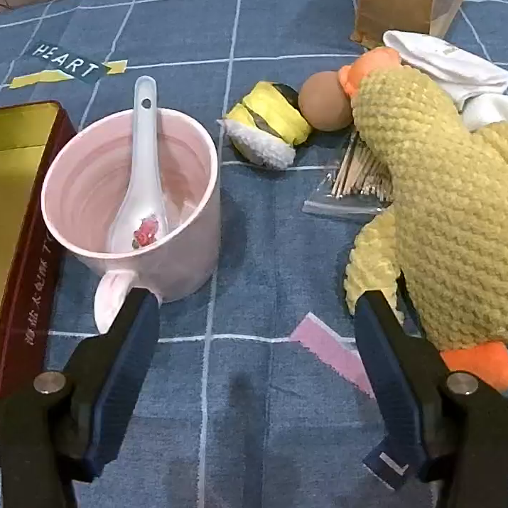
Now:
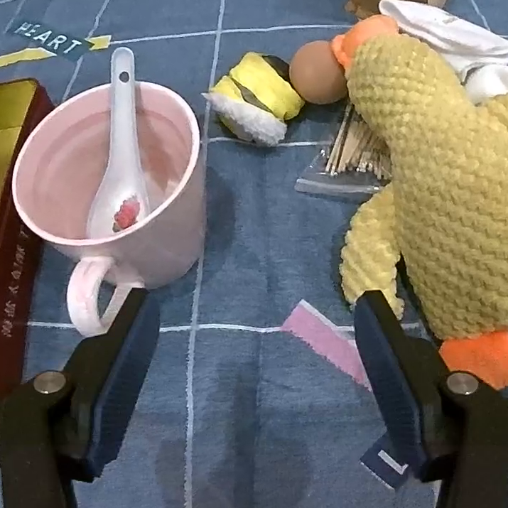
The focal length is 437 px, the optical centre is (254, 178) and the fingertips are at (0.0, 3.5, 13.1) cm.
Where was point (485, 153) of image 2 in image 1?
[479, 177]
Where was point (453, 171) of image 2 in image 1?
[449, 194]
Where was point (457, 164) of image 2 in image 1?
[453, 187]
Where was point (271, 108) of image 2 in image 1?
[281, 134]
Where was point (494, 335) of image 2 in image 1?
[487, 345]
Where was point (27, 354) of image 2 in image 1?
[47, 362]
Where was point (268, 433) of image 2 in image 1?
[276, 437]
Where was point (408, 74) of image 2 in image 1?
[409, 105]
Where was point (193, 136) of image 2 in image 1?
[212, 161]
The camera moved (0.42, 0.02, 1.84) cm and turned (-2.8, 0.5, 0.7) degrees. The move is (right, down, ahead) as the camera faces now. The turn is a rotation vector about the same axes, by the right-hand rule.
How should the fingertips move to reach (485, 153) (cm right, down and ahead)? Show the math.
In image 1: (479, 177)
Lens distortion: too large to triangulate
Depth ≈ 18.3 cm
Right of the camera ≈ 10.8 cm
Down from the camera ≈ -1.2 cm
From the fingertips = (right, down, depth) - fingertips = (10.8, -1.2, 18.3) - (0.0, 3.5, 13.1) = (10.8, -4.7, 5.2) cm
Would the fingertips close on that exact spot? no
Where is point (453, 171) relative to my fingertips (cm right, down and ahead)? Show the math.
In image 1: (449, 194)
Lens distortion: too large to triangulate
Depth ≈ 18.9 cm
Right of the camera ≈ 9.3 cm
Down from the camera ≈ -0.3 cm
From the fingertips = (right, down, depth) - fingertips = (9.3, -0.3, 18.9) - (0.0, 3.5, 13.1) = (9.3, -3.8, 5.8) cm
Would the fingertips close on that exact spot? no
